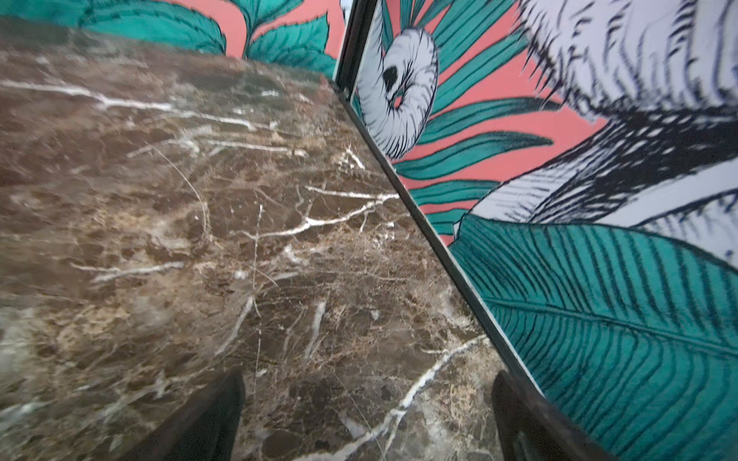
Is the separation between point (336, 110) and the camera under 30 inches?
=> yes
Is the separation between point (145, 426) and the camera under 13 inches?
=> yes
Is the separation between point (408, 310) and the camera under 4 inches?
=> no
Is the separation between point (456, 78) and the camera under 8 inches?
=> no
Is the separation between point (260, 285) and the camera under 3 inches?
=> no
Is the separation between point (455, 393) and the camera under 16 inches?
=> yes
